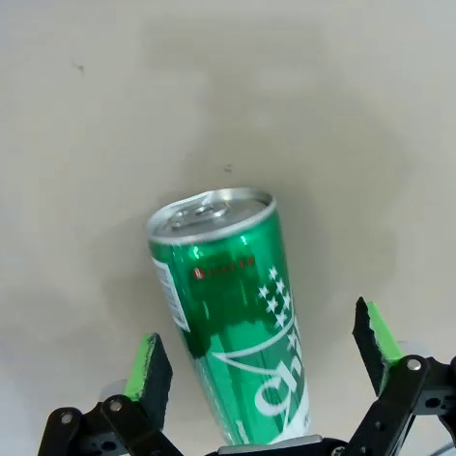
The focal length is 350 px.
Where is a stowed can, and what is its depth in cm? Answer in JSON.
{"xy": [216, 247], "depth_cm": 11.4}
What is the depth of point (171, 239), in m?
0.116
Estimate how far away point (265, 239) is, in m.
0.120
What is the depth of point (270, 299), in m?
0.125
